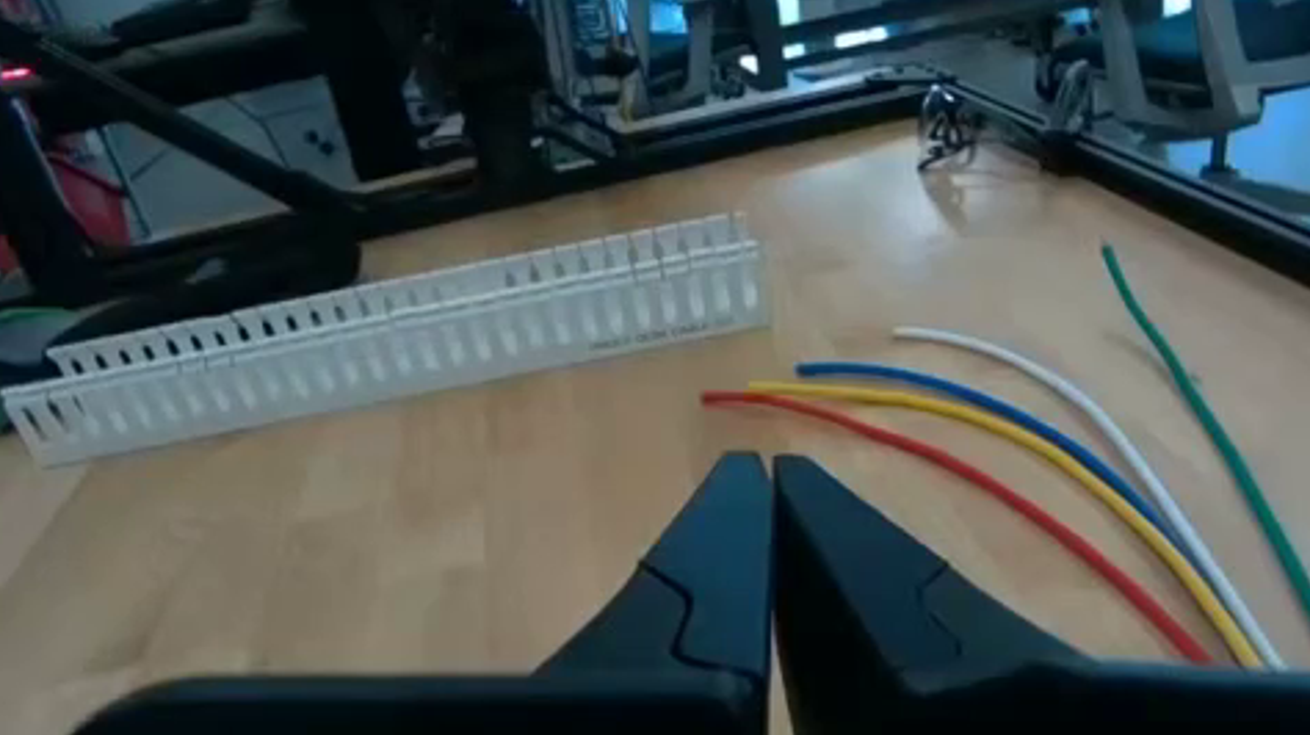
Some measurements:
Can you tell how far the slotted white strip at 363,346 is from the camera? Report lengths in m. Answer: 0.461m
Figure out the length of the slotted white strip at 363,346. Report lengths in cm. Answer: 39.0cm
